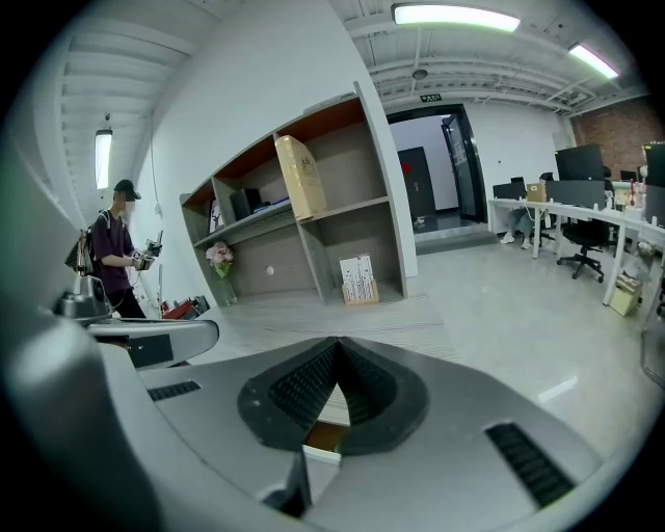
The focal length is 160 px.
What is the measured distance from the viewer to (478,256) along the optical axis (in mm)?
1825

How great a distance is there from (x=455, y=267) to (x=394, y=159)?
1.96 m

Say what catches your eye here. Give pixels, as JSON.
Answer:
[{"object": "person", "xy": [121, 249]}]

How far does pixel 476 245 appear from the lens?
2.19 meters

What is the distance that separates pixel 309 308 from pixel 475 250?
2.75 meters

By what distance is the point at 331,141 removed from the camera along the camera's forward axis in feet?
1.45

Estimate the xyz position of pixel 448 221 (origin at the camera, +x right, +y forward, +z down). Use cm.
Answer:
(240.2, 291.7, -84.4)

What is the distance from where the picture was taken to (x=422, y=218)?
3413mm

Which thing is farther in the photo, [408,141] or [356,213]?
[408,141]

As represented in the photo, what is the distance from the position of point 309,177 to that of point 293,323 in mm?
432

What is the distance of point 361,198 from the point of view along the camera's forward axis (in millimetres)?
484

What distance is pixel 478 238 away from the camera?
2.26m

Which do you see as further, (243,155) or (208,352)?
(243,155)

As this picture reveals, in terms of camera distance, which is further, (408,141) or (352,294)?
(408,141)

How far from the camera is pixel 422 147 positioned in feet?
8.63

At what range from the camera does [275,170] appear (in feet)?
1.73

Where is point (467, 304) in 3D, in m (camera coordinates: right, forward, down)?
(1.130, 1.106, 0.383)

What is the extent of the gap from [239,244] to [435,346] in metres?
0.83
